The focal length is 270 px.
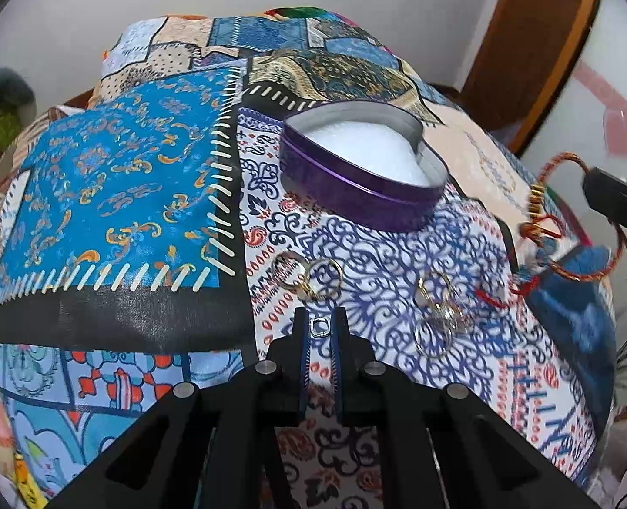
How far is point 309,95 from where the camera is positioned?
0.754 ft

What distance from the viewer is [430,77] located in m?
1.613

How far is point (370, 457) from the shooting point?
0.083 metres

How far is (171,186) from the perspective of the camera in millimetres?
143

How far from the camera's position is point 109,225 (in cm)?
11.0

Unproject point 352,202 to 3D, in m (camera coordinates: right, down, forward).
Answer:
(0.020, -0.027, 0.137)

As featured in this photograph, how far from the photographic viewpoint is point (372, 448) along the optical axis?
0.086 metres

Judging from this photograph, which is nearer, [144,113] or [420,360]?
[420,360]

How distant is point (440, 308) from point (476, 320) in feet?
0.076

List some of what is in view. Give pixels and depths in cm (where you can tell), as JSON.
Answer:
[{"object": "small silver ring", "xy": [318, 326]}, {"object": "purple heart-shaped tin", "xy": [364, 185], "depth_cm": 12.7}, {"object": "bed", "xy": [116, 177], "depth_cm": 13.4}]

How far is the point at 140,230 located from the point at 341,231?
10.7cm

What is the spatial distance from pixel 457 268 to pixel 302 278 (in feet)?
0.282

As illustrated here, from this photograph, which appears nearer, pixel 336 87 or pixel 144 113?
pixel 144 113

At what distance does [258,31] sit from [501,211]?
0.694 m

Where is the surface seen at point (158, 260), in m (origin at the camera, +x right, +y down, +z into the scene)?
(-0.073, 0.003, 0.111)

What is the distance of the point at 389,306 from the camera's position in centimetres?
12.2

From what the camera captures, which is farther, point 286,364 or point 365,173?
point 365,173

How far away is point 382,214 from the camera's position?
0.136 metres
